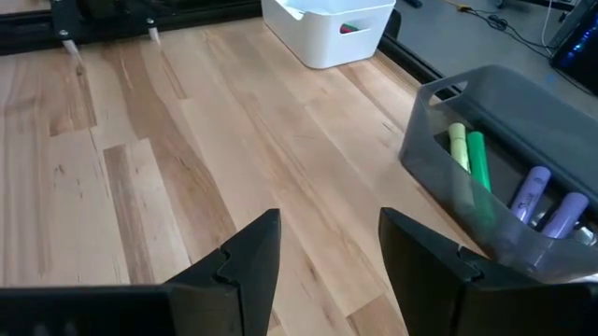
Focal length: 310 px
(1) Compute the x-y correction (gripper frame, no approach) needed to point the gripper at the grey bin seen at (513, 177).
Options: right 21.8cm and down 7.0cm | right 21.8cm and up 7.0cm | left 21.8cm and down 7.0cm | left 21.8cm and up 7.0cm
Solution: right 21.8cm and down 7.0cm
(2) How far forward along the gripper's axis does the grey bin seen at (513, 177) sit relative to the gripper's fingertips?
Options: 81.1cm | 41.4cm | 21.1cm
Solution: 21.1cm
